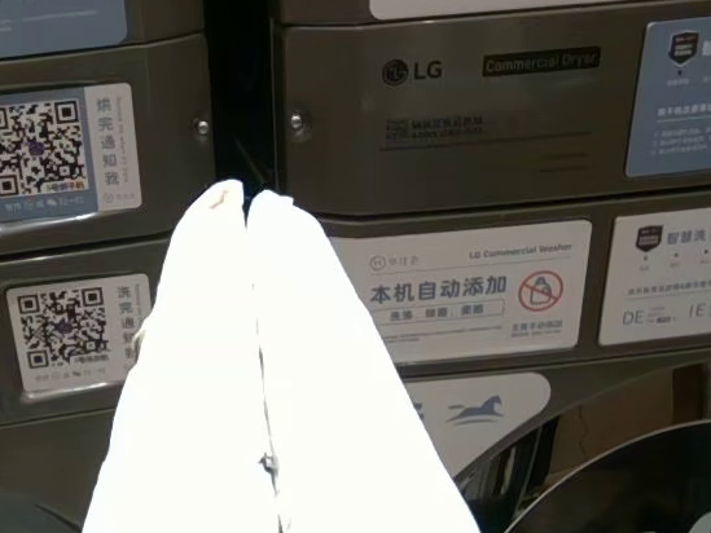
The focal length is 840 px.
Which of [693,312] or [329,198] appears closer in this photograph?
[329,198]

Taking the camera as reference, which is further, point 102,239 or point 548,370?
point 548,370

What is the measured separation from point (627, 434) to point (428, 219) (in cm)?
28.2

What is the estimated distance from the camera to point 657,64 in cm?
61.5

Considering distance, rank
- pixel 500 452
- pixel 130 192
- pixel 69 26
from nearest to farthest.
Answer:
pixel 69 26, pixel 130 192, pixel 500 452

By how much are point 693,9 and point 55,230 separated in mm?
440

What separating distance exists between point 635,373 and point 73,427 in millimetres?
441

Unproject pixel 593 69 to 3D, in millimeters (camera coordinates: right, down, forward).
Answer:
(151, -130, 605)

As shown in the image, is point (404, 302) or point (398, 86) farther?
point (404, 302)

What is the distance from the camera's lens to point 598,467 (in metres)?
0.783

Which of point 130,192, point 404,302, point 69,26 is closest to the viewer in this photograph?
point 69,26

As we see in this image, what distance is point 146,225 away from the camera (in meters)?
0.579

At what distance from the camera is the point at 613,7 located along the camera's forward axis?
591mm

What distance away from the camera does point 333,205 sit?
614 millimetres

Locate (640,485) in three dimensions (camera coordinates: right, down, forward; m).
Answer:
(0.242, 0.192, 0.809)

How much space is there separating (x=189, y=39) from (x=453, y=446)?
1.259 ft

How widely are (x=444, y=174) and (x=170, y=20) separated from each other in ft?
0.706

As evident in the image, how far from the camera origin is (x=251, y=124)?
630 mm

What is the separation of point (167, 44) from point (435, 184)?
20.8 centimetres

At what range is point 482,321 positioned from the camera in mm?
674

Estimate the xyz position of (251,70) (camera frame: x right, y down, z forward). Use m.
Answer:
(-0.075, -0.141, 0.611)

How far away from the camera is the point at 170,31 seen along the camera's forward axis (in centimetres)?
53.7

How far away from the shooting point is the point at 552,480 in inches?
30.30
